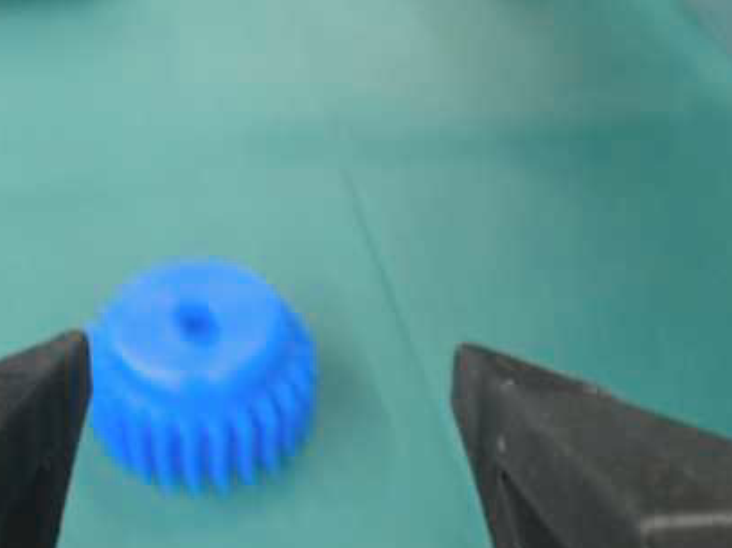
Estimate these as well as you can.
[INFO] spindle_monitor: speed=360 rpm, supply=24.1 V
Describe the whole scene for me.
A blue toothed gear with a hole in its top sits on a green surface. The dark fingers of a gripper reach in from the lower left and lower right, with the gear just beside the left one. The picture is somewhat blurry, and a thin line runs across the surface.
What's the z-distance of the point at 33,175 from the camera? (Unit: mm) Return JSON.
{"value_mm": 524}
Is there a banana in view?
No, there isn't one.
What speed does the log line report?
360 rpm
depth from camera for the point at 698,345
(Unit: mm) Return JSON.
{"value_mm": 455}
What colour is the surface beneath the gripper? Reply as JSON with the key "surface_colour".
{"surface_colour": "green"}
